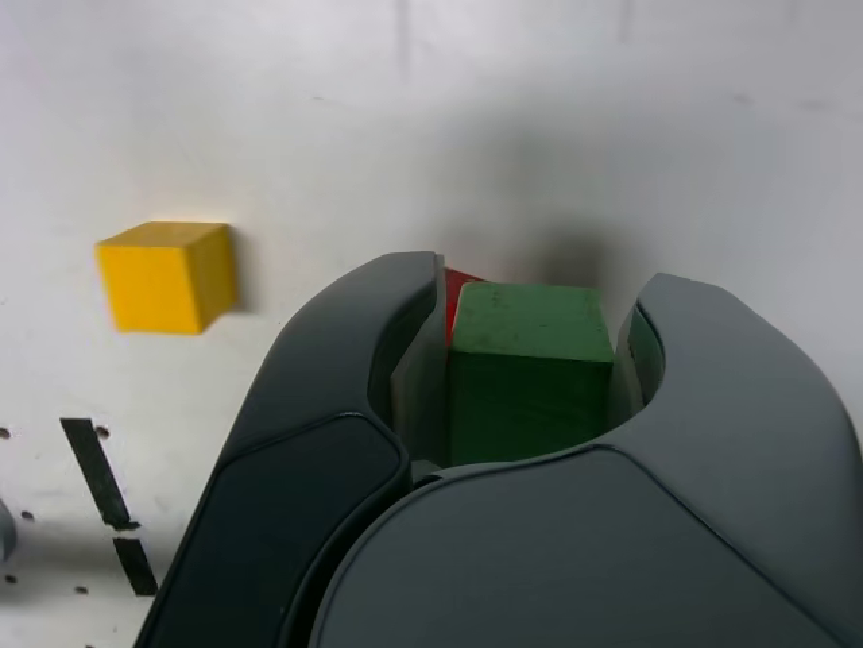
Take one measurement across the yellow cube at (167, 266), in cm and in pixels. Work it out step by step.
Real size ≈ 5.4 cm
Edge pixels: (167, 222), (167, 334)
Apparent size = 334 − 222 = 112 px
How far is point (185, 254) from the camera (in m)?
0.221
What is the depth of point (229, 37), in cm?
21.8
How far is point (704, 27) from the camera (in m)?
0.200
